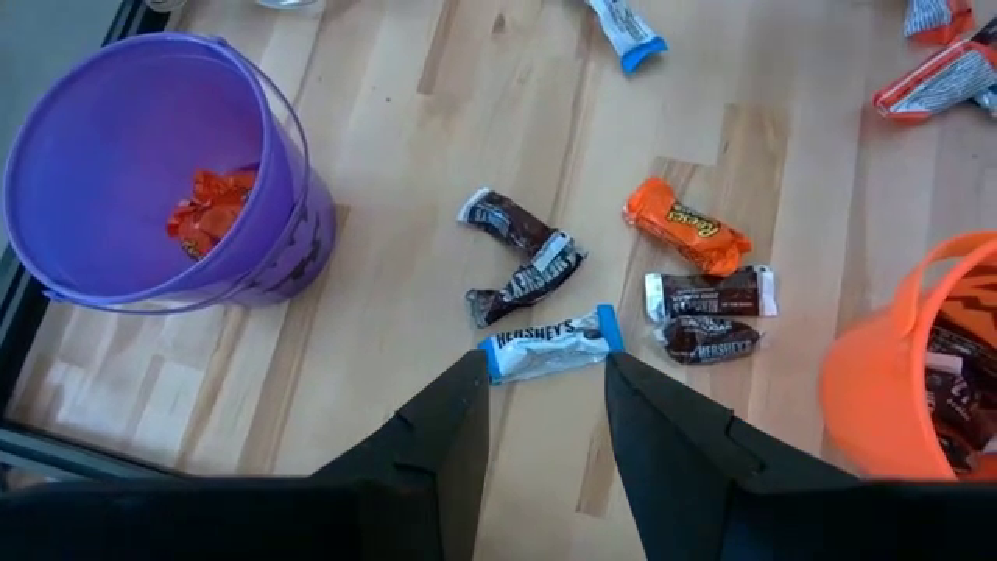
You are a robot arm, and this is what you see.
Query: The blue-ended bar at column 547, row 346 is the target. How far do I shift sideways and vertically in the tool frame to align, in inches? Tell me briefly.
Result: Go 0.6 inches to the right and 3.2 inches down.
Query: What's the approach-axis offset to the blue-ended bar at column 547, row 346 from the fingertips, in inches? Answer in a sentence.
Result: Measured along the approach axis, the fingertips are short of the blue-ended bar at column 547, row 346 by 6.8 inches.
